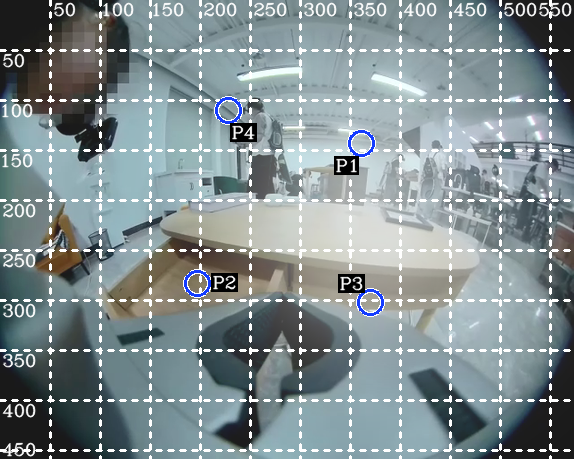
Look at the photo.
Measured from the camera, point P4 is 10.4 ft away.
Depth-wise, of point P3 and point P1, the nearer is point P3.
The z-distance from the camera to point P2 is 0.9 ft.
